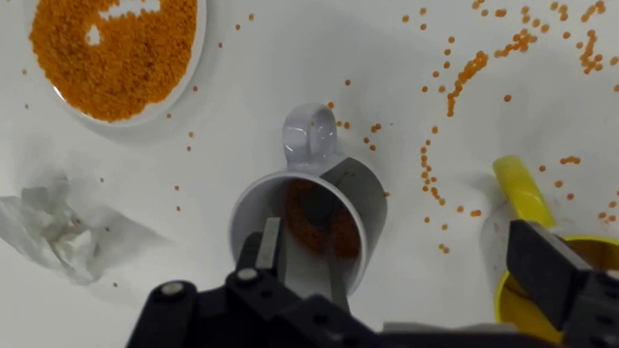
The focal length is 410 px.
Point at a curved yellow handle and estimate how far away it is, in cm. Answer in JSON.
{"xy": [513, 178], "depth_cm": 22.9}
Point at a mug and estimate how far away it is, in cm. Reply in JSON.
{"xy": [319, 166], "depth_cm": 25.3}
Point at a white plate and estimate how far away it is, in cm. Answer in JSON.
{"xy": [157, 109], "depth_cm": 35.3}
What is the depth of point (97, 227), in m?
0.42
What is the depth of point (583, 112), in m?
0.27
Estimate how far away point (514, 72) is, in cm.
28.1
